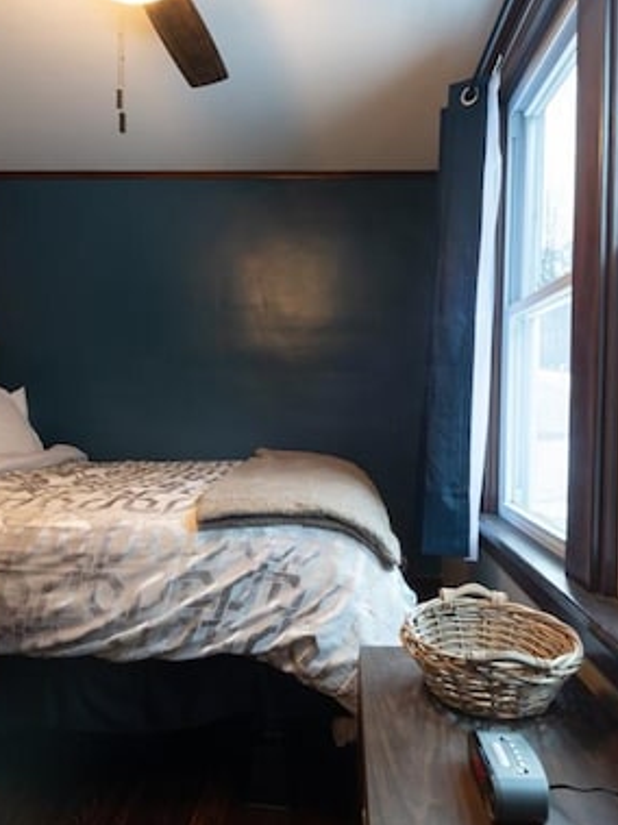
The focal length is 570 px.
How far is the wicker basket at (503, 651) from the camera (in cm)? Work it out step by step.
Edges: (403, 646), (584, 648)
Real size ≈ 29.2 cm
Apparent size = √((584 - 403)² + (648 - 646)²) = 181 px
Depth = focal length × real size / apparent size = 570 × 29.2 / 181 = 92.0 cm
